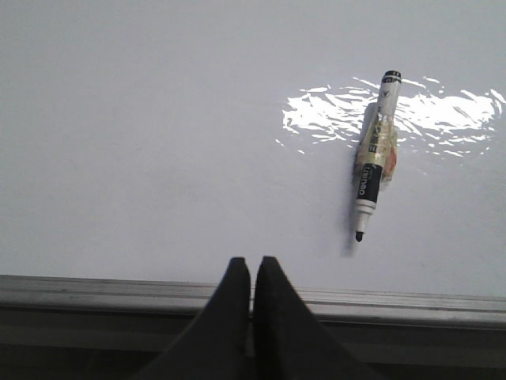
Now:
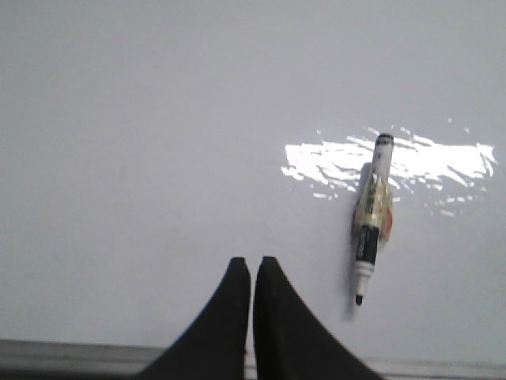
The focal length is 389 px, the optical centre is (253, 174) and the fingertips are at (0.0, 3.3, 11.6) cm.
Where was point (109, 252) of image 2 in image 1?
[105, 191]
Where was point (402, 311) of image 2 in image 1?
[403, 247]
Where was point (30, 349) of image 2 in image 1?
[27, 283]
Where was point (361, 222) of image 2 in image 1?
[363, 161]
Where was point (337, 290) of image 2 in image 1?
[337, 228]
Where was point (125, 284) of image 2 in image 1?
[122, 221]
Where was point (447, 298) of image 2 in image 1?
[448, 235]
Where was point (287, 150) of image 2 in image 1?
[287, 93]
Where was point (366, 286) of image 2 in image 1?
[367, 223]
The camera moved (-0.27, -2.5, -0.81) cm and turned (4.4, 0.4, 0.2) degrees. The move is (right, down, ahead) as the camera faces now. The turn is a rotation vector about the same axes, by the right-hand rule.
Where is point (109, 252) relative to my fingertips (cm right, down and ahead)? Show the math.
Same point in image 1: (105, 191)
Lens distortion: small
Without the rotation = (105, 191) rotated by (-4.4, -0.4, -0.2) degrees = (101, 222)
Disparity in y = 222 - 252 = -30 px
Pixels from centre = 222 - 174 = 48 px
Depth = (focal length * move down - pixels from centre * move ahead) / disparity = (389 * (-2.5) - 48 * (-0.81)) / (-30) = (-972.5 - (-38.88)) / (-30) = -933.62 / (-30) = 31.1 cm
Right of the camera = (x - centre x) * depth / focal length = (109 - 253) * 31.1 / 389 = -11.5 cm
Down from the camera = (y - centre y) * depth / focal length = (252 - 174) * 31.1 / 389 = 6.2 cm
From the fingertips = (right, down, depth) - fingertips = (-11.5, 6.2, 31.1) - (0.0, 3.3, 11.6) = (-11.5, 2.9, 19.5) cm
Between the fingers? no
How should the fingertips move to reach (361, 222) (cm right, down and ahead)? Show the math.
Same point in image 1: (363, 161)
Lens distortion: small
Without the rotation = (363, 161) rotated by (-4.4, -0.4, -0.2) degrees = (360, 191)
Disparity in y = 191 - 222 = -31 px
Pixels from centre = 191 - 174 = 17 px
Depth = (focal length * move down - pixels from centre * move ahead) / disparity = (389 * (-2.5) - 17 * (-0.81)) / (-31) = (-972.5 - (-13.77)) / (-31) = -958.73 / (-31) = 30.9 cm
Right of the camera = (x - centre x) * depth / focal length = (361 - 253) * 30.9 / 389 = 8.6 cm
Down from the camera = (y - centre y) * depth / focal length = (222 - 174) * 30.9 / 389 = 3.8 cm
From the fingertips = (right, down, depth) - fingertips = (8.6, 3.8, 30.9) - (0.0, 3.3, 11.6) = (8.6, 0.5, 19.3) cm
Between the fingers? no
